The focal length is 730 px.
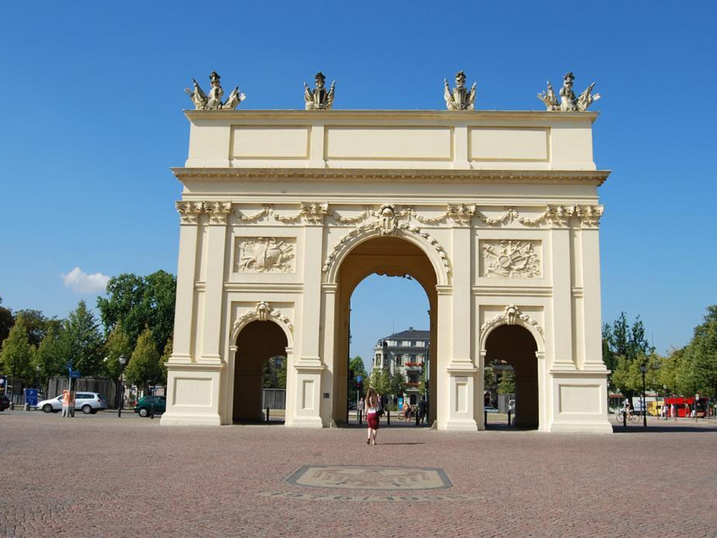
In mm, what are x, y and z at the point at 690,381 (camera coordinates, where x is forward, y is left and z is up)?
(65578, -29791, -10079)

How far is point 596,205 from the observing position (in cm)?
3361

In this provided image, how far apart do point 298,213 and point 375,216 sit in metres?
3.61

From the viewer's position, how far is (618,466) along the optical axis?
16788 mm

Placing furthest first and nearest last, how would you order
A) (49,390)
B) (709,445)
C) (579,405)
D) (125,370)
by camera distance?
(125,370) > (49,390) > (579,405) > (709,445)

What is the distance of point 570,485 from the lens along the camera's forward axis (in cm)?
1334

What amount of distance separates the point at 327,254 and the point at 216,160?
705 centimetres

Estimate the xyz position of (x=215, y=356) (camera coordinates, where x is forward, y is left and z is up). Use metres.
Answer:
(33.17, 6.50, -3.96)

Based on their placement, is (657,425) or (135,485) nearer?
(135,485)

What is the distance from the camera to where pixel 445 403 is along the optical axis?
32369mm

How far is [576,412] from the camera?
32.1m

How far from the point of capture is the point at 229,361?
110ft

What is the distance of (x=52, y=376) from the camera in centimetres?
7180

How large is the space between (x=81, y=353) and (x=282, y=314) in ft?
142

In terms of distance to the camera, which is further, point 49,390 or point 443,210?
point 49,390

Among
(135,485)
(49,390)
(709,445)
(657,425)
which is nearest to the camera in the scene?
(135,485)

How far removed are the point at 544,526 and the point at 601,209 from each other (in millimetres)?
26347

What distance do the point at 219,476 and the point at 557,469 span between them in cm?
735

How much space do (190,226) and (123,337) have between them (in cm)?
4258

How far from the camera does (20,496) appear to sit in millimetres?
10883

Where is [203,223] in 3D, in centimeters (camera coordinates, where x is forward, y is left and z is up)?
(3436, 728, 215)

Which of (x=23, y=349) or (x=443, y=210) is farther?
(x=23, y=349)

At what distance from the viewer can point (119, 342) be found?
71600mm
